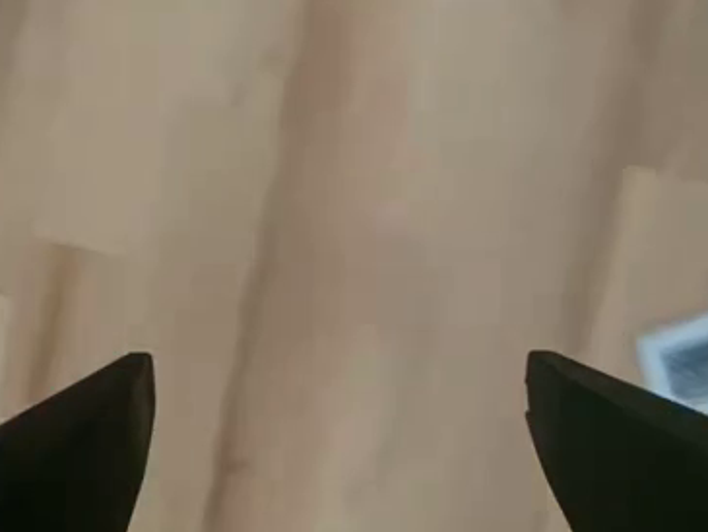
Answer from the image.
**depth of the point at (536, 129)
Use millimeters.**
262 mm

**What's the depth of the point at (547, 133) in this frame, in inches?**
10.3 in

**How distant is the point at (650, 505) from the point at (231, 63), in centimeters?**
21.9 cm

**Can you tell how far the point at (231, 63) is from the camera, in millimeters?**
248 mm

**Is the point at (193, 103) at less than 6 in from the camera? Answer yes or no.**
no

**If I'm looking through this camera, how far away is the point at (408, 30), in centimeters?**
25.5 cm

